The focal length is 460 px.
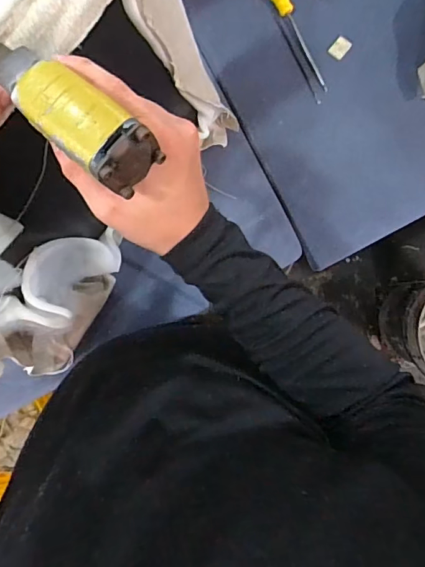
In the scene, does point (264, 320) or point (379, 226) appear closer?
point (264, 320)

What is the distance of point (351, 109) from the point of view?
0.751 metres

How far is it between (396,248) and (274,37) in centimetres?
98.2

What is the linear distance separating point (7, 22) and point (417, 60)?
2.280 ft

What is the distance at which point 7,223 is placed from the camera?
0.480 meters

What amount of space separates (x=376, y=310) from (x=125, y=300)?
1.028 metres

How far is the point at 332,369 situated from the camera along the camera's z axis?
401 millimetres

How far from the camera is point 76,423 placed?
39.0cm

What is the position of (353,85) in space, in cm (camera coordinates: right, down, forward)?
(23.9, -33.6, 74.7)

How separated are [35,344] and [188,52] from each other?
46.8 cm

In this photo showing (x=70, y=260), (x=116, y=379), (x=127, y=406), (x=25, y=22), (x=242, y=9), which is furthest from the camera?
(x=242, y=9)

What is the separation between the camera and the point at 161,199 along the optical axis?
33.0cm

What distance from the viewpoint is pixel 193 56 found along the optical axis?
0.553 m

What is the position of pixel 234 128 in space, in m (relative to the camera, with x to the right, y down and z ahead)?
(0.037, -0.256, 0.736)

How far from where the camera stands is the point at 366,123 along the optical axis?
0.757m

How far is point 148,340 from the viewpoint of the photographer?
517 mm

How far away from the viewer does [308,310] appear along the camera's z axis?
397 millimetres

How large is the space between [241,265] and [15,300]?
0.359 metres

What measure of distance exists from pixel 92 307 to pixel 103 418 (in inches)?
13.90

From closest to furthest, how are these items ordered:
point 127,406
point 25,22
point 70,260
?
point 25,22
point 127,406
point 70,260

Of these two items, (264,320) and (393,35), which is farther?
(393,35)

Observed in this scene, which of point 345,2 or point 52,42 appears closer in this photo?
point 52,42

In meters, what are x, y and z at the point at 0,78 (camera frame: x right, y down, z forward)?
(-0.146, -0.143, 0.315)
